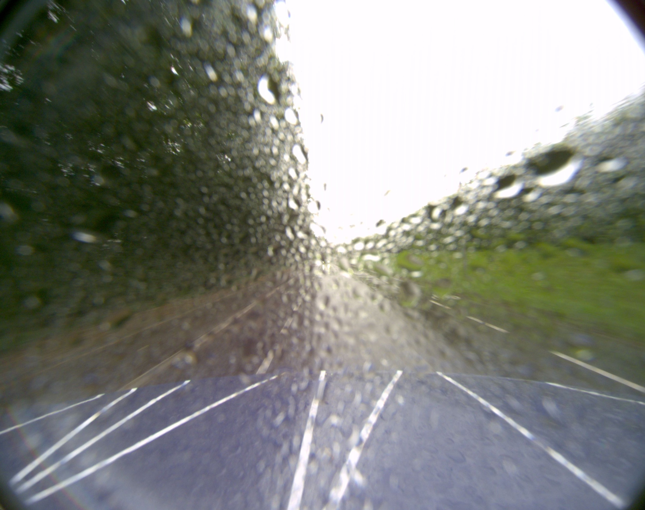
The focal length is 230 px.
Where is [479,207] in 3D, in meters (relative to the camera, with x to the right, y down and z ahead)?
(8.29, -2.66, 12.08)

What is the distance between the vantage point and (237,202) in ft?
31.6

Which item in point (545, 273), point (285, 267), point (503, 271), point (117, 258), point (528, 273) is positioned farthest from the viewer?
point (285, 267)

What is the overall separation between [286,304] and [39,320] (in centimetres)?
559

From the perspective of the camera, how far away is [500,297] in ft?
21.2

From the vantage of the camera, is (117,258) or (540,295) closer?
(117,258)

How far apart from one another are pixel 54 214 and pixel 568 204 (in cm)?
1296

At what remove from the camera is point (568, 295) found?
17.8ft

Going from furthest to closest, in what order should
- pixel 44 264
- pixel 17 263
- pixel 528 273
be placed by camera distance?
pixel 528 273 > pixel 44 264 > pixel 17 263

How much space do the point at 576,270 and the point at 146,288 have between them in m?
11.3

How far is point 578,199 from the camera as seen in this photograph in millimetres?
6892

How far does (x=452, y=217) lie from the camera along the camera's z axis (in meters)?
13.8

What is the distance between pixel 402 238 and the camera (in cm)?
2251

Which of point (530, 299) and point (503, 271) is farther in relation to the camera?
point (503, 271)

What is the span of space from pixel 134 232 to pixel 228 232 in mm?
4097

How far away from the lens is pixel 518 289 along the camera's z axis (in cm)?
667

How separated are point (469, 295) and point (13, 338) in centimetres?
1044

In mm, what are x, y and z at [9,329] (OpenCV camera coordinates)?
(-4871, 1108, 3510)

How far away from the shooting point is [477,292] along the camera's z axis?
24.2 ft

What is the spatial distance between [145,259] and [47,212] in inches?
124

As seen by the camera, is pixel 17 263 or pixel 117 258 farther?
pixel 117 258

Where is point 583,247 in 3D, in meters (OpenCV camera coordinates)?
(8.33, -0.33, 7.26)

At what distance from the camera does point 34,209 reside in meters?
3.69
